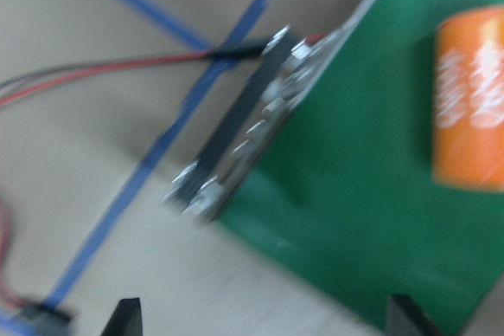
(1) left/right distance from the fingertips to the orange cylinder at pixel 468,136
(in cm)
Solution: 10.8 centimeters to the right
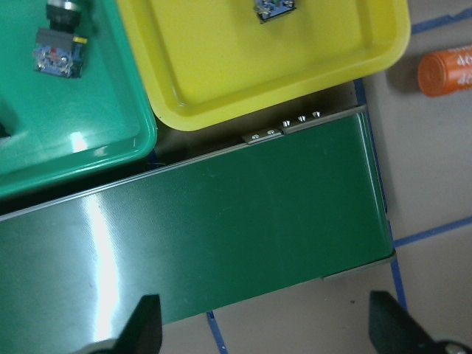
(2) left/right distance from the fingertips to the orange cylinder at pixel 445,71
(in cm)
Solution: 18.8 centimeters to the right
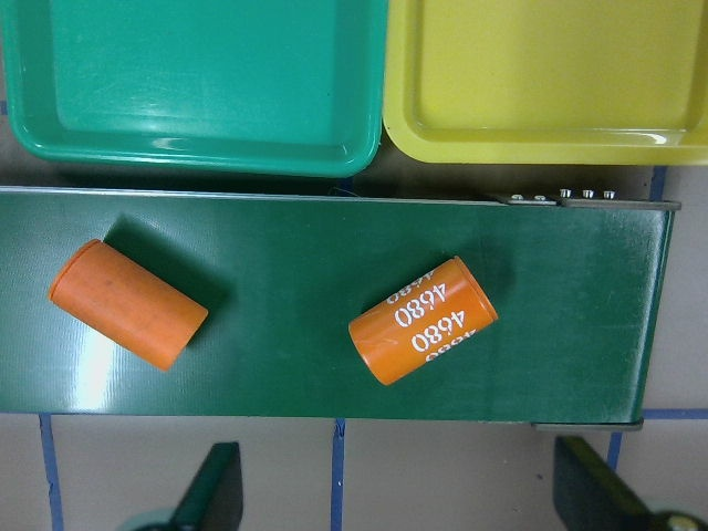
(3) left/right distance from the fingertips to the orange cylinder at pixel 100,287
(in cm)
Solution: 16.5 centimeters to the left
